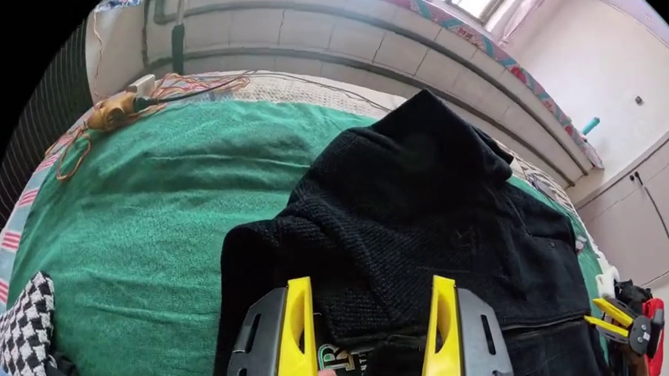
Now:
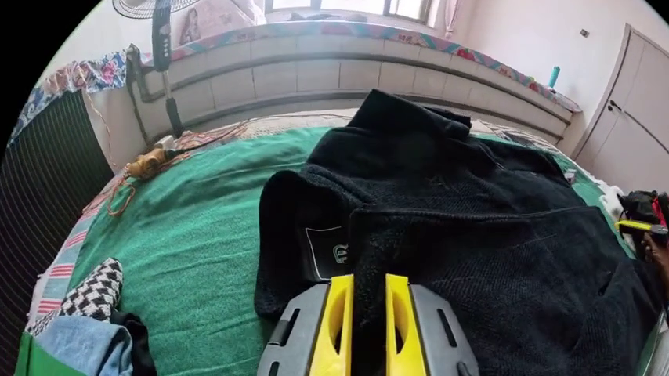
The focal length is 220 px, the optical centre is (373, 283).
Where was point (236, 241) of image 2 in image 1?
[185, 293]
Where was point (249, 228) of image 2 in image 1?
[205, 272]
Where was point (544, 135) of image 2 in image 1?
[558, 177]
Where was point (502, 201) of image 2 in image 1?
[521, 287]
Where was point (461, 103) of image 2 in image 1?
[494, 119]
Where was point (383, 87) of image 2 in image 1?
[421, 75]
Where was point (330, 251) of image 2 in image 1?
hidden
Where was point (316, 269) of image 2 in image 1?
out of view
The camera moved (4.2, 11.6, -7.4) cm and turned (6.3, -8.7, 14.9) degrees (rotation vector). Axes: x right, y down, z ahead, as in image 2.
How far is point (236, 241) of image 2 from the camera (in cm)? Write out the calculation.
Match in image 1: (185, 293)
Lens distortion: too large to triangulate
Estimated depth ≈ 24.4 cm
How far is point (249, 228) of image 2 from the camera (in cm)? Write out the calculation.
Match in image 1: (205, 272)
Lens distortion: too large to triangulate
Estimated depth ≈ 25.7 cm
